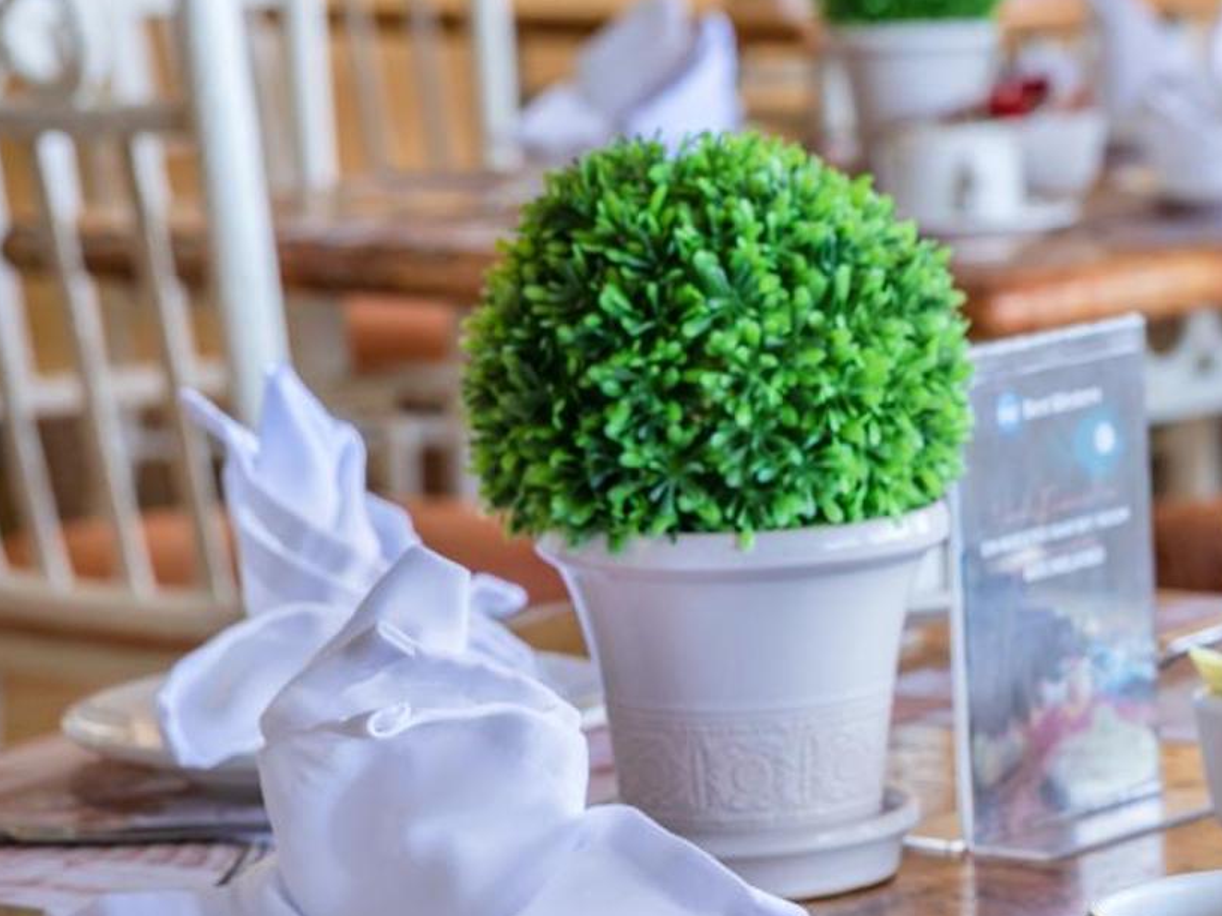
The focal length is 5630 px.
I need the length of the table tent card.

around 0.15 m

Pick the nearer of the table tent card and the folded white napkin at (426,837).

the folded white napkin

